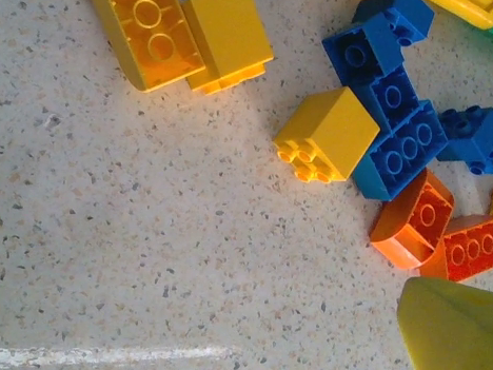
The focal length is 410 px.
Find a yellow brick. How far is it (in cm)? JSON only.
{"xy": [330, 131], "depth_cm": 20.6}
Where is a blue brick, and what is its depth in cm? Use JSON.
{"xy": [410, 17], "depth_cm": 23.5}
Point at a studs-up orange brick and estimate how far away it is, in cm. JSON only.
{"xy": [412, 222], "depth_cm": 24.4}
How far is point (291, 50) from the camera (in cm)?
23.7
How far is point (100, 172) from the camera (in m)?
0.189
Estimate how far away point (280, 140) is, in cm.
22.3
